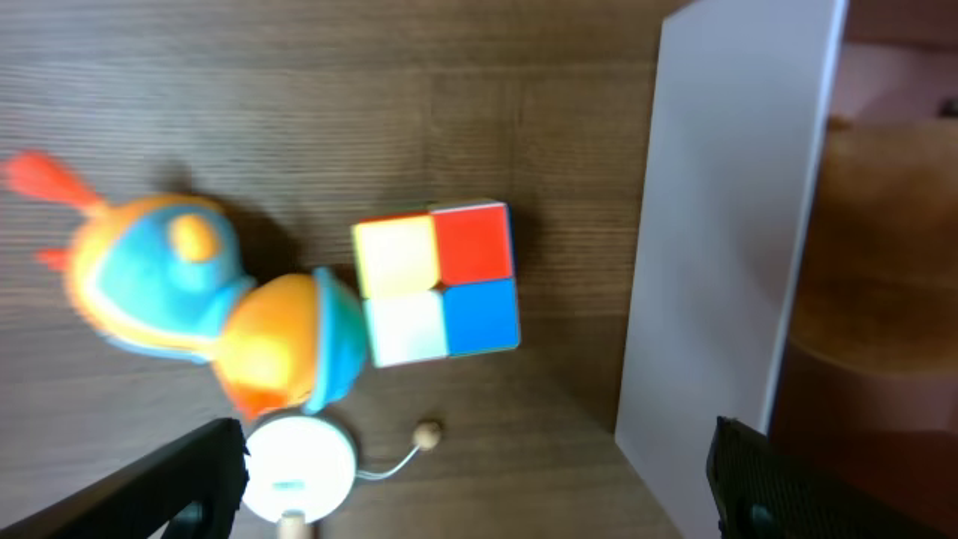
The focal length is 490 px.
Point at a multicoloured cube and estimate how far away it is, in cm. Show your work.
Pixel: (434, 253)
Opposite edges: (362, 292), (512, 271)
Span in pixels = sqrt((512 - 362)^2 + (292 - 271)^2) = 151 px
True span: about 5.0 cm
Depth = focal length * true span / span in pixels = 490 * 5.0 / 151 = 16.2 cm
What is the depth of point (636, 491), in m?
0.248
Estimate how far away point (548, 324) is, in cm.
22.3
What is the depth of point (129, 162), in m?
0.189
